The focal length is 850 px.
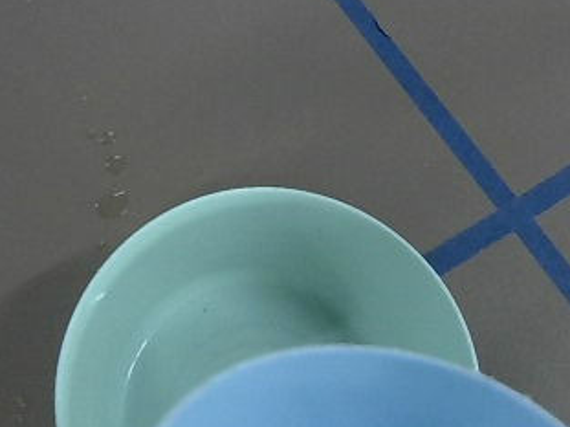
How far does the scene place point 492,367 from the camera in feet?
0.977

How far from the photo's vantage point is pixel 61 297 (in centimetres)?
28.6

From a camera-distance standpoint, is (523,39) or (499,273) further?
(523,39)

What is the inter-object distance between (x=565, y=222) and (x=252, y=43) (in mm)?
141

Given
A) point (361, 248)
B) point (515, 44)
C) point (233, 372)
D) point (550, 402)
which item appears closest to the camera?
point (233, 372)

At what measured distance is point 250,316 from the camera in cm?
28.5

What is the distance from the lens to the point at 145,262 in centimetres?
25.6

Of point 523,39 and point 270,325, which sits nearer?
point 270,325

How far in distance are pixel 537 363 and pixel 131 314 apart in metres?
0.143

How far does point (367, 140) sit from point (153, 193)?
85 mm

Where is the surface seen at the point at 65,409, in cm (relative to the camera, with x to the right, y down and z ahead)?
(-6.0, 5.3, 23.3)

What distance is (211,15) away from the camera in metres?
0.340

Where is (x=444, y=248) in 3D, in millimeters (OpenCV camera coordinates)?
(59, 13, 313)

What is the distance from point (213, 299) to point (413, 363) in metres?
0.126

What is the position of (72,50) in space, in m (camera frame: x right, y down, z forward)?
(-0.082, -0.063, 0.324)

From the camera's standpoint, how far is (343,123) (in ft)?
1.076

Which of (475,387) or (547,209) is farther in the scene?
(547,209)

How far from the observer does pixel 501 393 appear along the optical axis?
0.553 ft

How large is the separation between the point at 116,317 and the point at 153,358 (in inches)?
0.99

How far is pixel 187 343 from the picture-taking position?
0.279m

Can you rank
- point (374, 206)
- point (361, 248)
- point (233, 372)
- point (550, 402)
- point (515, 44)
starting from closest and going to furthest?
1. point (233, 372)
2. point (361, 248)
3. point (550, 402)
4. point (374, 206)
5. point (515, 44)

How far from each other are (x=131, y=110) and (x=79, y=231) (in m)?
0.052

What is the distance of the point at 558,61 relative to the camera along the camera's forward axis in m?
0.355
